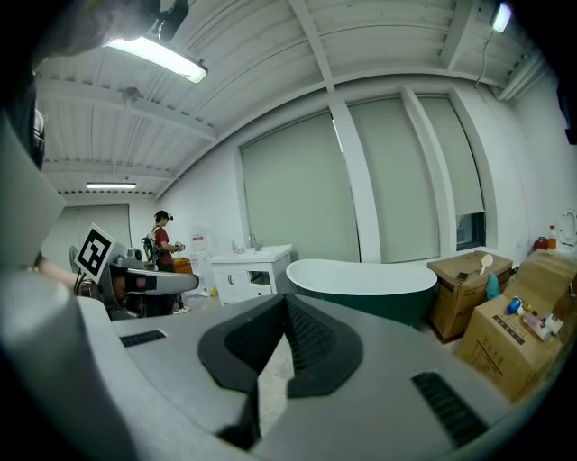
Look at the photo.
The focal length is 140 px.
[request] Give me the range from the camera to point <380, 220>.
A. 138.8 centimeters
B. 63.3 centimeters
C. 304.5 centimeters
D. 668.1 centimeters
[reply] A.
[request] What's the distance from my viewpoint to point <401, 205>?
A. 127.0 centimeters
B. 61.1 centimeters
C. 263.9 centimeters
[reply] A.
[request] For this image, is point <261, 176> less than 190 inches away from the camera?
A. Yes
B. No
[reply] A.
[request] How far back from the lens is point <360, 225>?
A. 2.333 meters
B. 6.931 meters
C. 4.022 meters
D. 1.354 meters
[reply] D.
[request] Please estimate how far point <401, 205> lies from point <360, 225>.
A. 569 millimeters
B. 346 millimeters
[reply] A.
